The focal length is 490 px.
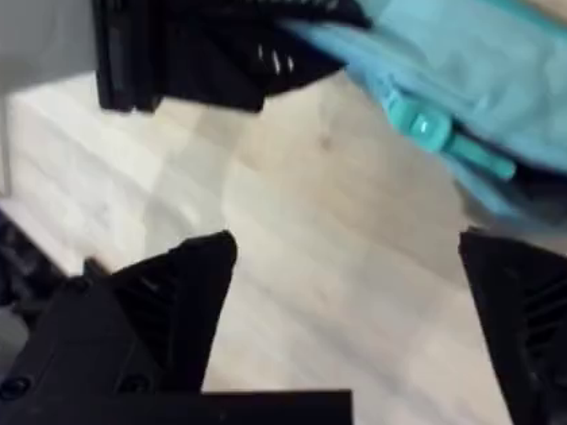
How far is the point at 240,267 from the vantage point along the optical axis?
1.604ft

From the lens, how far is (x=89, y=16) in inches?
8.96

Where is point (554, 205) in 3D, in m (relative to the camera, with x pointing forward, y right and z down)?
(0.221, 0.128, -0.003)

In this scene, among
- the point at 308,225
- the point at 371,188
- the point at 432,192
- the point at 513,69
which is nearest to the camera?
the point at 513,69

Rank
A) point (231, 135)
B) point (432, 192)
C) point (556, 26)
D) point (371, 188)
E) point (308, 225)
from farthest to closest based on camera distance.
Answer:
point (231, 135) > point (308, 225) > point (371, 188) > point (432, 192) > point (556, 26)

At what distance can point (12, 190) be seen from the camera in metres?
0.852

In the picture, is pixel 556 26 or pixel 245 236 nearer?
pixel 556 26

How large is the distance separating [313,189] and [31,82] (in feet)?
0.733

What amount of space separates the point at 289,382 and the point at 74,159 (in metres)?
0.411

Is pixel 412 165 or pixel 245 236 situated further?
pixel 245 236

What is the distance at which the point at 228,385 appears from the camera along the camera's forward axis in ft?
1.806

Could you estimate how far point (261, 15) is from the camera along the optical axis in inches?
9.48

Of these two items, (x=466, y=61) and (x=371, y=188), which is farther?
(x=371, y=188)

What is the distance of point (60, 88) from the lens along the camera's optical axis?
66.1 centimetres

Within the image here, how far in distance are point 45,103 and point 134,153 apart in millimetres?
210

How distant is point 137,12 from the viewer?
228mm

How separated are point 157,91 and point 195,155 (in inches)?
9.71

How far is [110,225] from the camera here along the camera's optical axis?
25.76 inches

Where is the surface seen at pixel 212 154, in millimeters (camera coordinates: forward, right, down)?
(480, -66, -55)

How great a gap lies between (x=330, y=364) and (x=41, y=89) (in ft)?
1.763

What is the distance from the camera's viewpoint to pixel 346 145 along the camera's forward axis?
36.7 cm

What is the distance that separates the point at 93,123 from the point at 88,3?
42.3 centimetres

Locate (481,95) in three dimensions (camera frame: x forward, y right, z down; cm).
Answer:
(20.2, 8.4, -5.0)
